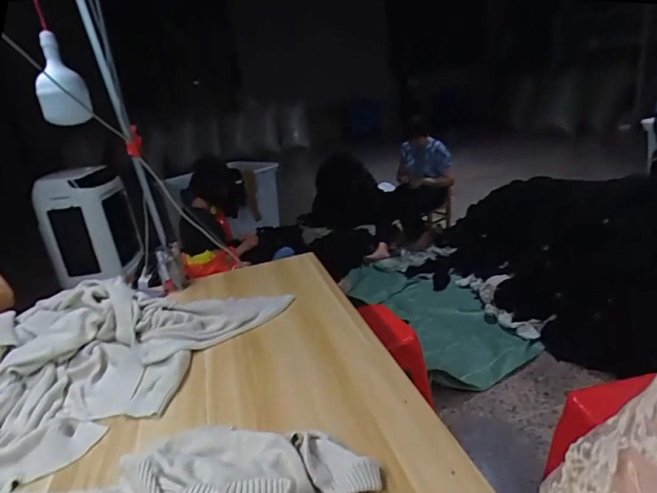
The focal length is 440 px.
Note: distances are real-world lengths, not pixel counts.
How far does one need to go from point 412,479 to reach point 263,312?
684 millimetres

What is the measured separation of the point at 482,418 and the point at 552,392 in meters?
0.33

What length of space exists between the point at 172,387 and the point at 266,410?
0.767 ft

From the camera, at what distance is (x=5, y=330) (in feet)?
4.13

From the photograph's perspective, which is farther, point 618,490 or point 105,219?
point 105,219

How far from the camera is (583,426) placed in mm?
1098

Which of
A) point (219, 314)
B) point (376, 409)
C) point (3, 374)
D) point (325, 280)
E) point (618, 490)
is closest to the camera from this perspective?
point (618, 490)

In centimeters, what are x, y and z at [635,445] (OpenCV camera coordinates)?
(17.8, 11.6, 25.8)

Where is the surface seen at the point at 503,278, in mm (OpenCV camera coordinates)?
(962, 176, 2442)

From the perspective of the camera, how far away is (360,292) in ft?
9.07

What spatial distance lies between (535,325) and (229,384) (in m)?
1.74

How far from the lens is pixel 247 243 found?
8.177 ft

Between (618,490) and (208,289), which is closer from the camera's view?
(618,490)

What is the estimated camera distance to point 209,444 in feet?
2.52

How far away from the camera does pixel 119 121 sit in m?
1.35

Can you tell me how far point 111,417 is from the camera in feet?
3.05

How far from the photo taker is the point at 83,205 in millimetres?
2306

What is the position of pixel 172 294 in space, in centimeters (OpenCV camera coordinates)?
(-52.3, 16.2, 149.0)

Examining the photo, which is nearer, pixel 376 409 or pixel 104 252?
pixel 376 409

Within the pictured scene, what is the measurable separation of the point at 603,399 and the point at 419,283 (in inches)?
66.25

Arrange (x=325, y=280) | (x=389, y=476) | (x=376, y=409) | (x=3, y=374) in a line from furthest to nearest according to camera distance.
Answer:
(x=325, y=280), (x=3, y=374), (x=376, y=409), (x=389, y=476)

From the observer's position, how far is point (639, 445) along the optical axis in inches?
10.00

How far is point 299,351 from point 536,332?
155.2 centimetres
